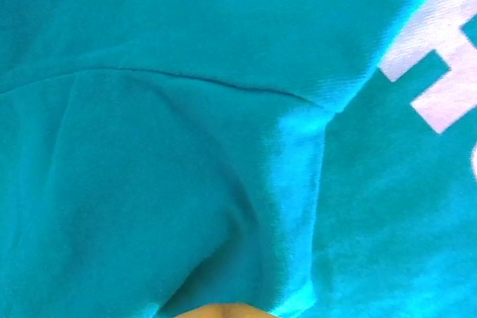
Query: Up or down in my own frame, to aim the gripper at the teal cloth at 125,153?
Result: up
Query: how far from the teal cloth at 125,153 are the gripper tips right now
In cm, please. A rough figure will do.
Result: approximately 4cm
